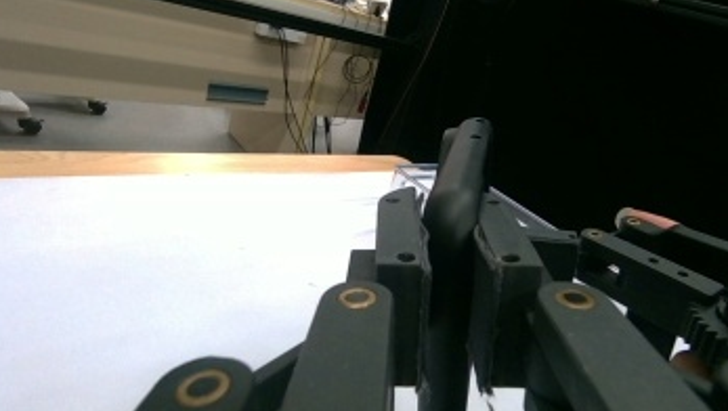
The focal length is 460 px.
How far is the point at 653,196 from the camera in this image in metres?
1.10

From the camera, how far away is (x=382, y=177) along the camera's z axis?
625mm

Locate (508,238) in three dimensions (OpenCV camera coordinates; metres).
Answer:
(0.028, 0.006, 0.087)

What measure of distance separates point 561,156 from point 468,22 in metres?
0.54

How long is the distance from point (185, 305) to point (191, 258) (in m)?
0.05

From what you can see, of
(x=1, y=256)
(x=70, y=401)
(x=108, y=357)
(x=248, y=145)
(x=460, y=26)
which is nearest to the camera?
(x=70, y=401)

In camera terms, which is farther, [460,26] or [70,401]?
[460,26]

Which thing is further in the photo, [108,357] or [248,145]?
[248,145]

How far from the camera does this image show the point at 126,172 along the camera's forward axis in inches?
17.60

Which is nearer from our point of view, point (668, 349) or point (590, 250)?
point (668, 349)

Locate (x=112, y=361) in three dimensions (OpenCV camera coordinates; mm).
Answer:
(-139, 87, 261)

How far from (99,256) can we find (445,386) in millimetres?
314

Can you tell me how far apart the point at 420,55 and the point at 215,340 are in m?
1.37

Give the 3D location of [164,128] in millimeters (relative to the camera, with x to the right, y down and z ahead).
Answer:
(-884, -342, 2080)

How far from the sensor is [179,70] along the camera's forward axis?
1.45 metres

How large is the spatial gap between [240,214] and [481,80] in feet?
4.24

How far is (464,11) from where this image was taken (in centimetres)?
144.9

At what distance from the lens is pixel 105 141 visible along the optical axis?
5.948ft

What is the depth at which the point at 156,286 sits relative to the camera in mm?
323

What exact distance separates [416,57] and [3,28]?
111.6cm

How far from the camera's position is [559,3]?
50.28 inches

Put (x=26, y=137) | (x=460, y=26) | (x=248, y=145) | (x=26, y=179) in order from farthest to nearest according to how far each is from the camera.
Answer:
(x=248, y=145) → (x=26, y=137) → (x=460, y=26) → (x=26, y=179)

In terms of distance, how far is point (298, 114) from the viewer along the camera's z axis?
5.756 ft
